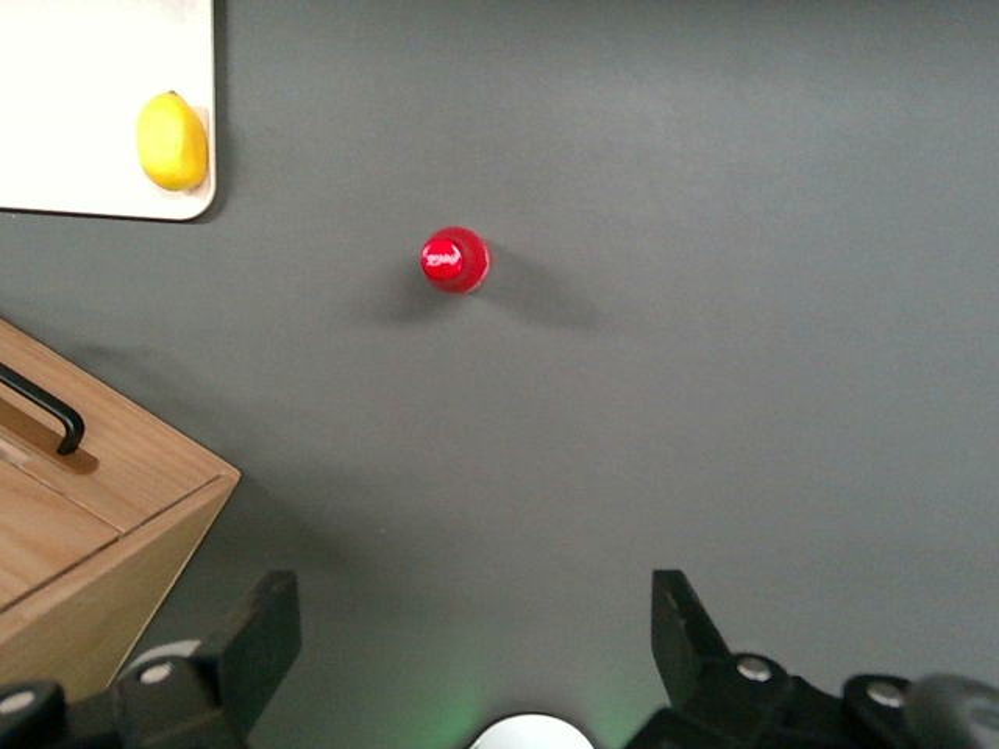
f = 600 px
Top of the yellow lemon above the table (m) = 0.047
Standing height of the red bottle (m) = 0.186
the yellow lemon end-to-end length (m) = 0.081
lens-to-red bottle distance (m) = 0.394
